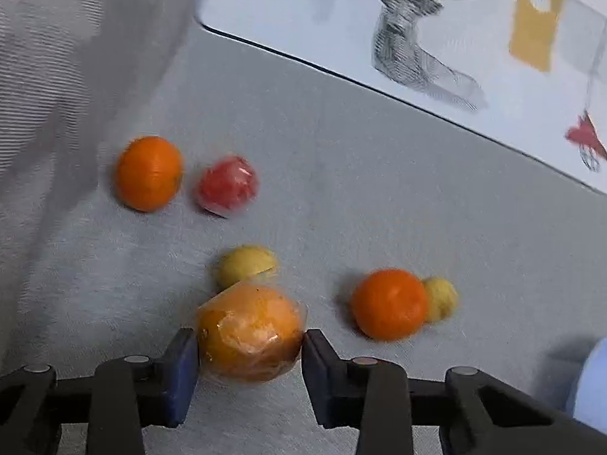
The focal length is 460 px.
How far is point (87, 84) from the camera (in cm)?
16.9
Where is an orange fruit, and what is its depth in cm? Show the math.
Position in the image: (151, 163)
Opposite edges: (130, 206), (167, 141)
Size in the image = sqrt((167 - 130)**2 + (206 - 141)**2) = 75 px
Real size ~ 3.7 cm
Distance from the camera = focal length * real size / size in the image = 460 * 3.7 / 75 = 22.7 cm
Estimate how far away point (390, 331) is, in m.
0.208
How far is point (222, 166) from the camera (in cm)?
22.8
